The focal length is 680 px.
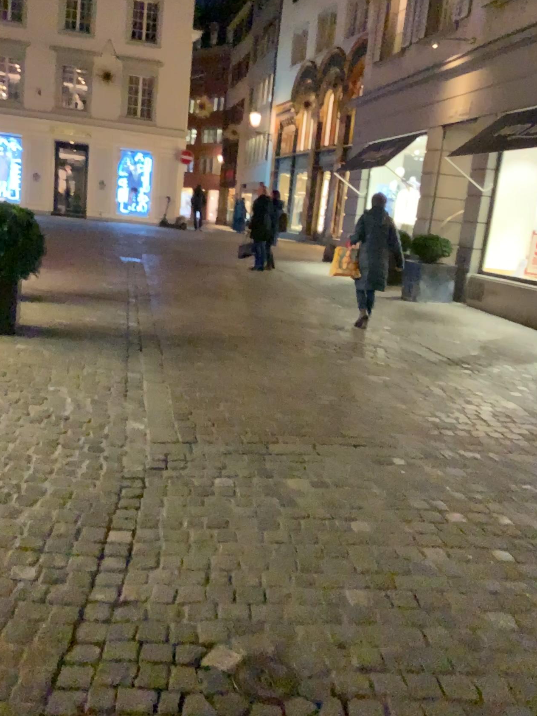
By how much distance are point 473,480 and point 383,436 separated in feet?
2.22

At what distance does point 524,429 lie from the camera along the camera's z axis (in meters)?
4.37

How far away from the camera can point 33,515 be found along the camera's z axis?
2.60 m

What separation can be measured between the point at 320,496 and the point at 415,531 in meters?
0.46

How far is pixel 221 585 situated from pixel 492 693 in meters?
0.89

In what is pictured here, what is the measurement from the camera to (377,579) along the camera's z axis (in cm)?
242

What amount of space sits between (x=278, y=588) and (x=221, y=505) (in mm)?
647

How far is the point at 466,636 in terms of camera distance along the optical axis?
2.15 m

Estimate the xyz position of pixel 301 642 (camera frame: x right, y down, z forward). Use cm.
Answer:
(10, 85, 204)

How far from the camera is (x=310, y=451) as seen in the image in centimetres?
362

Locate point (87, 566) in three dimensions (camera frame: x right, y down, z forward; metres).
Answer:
(-0.61, 0.71, 2.32)

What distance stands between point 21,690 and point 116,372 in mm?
3082

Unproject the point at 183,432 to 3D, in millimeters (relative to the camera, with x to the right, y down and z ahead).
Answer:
(-464, 408, 3707)

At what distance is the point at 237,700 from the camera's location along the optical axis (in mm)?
1794

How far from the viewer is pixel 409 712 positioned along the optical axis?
1802mm

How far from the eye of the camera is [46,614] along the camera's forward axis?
2049mm

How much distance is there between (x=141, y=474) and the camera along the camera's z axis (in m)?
3.12

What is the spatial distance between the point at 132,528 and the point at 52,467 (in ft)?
2.07
